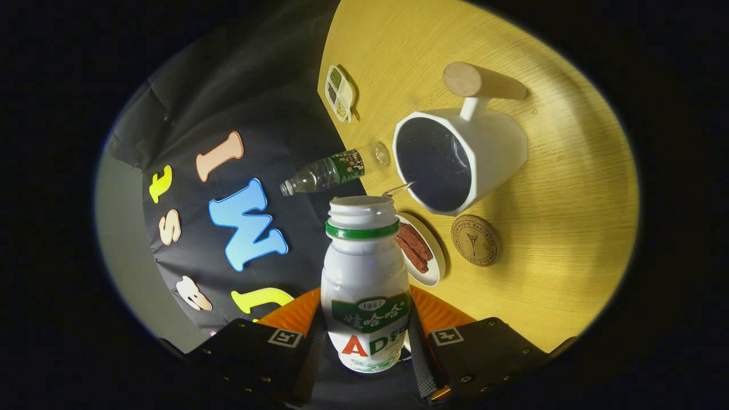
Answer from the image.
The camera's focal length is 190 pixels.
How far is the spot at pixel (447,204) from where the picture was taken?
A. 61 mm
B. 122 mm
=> B.
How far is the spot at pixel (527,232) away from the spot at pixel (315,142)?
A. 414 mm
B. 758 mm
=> B.
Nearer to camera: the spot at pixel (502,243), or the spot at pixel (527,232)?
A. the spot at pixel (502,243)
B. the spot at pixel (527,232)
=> B.
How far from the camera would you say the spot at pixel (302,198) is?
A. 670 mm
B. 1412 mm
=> A.
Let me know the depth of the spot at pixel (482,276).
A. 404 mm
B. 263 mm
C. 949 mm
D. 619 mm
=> B.
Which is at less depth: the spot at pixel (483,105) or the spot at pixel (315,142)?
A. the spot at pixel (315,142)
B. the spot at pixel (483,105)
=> B.
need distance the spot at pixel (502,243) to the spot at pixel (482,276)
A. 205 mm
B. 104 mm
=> B.
